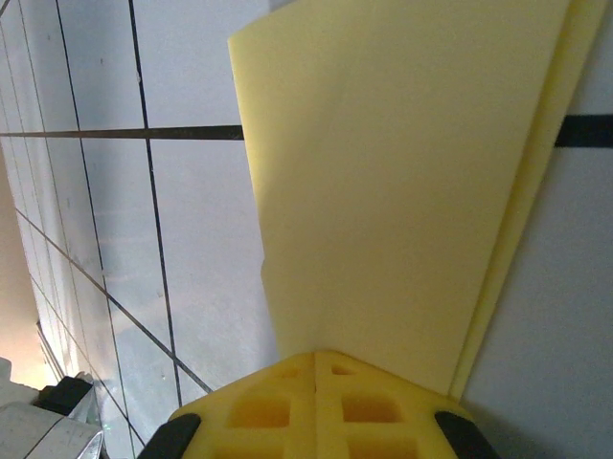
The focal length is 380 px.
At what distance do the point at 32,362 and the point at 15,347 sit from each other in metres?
0.042

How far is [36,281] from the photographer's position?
51.7 cm

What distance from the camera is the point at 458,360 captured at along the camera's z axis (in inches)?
2.64

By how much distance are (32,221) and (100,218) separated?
288 mm

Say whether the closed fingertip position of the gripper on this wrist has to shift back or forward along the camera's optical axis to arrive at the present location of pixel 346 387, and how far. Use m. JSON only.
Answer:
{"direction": "back", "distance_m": 0.022}

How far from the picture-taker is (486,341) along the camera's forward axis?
63 mm

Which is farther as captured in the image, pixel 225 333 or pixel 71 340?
pixel 71 340

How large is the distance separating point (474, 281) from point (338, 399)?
0.104 ft

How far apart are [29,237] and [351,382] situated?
550 millimetres

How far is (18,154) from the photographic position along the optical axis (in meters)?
0.404

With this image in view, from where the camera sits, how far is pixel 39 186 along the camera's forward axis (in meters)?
0.350

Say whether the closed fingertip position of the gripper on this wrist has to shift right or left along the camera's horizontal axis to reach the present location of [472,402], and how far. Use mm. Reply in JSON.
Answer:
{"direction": "right", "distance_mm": 27}

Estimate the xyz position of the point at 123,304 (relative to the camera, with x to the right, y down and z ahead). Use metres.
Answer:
(-0.107, 0.041, 0.219)

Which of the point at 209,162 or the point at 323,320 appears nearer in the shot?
the point at 323,320

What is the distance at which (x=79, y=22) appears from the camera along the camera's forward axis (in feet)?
0.587

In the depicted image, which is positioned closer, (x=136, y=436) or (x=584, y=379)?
(x=584, y=379)

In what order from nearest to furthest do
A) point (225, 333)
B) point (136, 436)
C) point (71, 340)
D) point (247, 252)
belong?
point (247, 252)
point (225, 333)
point (136, 436)
point (71, 340)

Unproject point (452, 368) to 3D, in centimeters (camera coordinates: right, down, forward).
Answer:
(2.6, 2.4, 6.8)

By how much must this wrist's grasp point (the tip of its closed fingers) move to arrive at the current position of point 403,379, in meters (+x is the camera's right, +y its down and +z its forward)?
(0.018, -0.005, -0.017)

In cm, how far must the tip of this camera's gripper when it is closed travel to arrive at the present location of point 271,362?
2.4

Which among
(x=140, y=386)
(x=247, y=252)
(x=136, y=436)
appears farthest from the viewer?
(x=136, y=436)

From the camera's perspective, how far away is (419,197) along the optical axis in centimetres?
6.6

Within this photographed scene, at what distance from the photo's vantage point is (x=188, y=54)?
11.3 cm

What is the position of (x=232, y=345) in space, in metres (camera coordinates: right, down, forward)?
(-0.025, 0.038, 0.129)

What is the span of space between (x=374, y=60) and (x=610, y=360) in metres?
0.058

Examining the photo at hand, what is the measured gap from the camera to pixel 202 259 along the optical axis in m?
0.132
